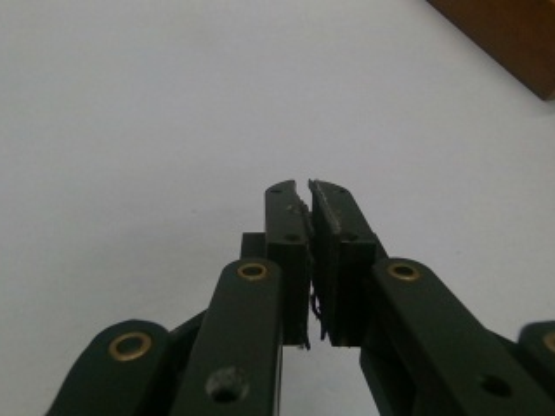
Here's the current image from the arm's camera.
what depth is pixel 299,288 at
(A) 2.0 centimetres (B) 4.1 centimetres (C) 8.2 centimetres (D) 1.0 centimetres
(C) 8.2 centimetres

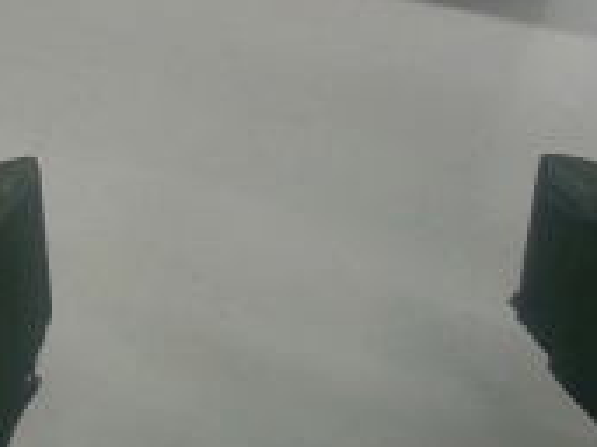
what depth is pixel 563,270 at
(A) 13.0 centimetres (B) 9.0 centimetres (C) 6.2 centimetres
(B) 9.0 centimetres

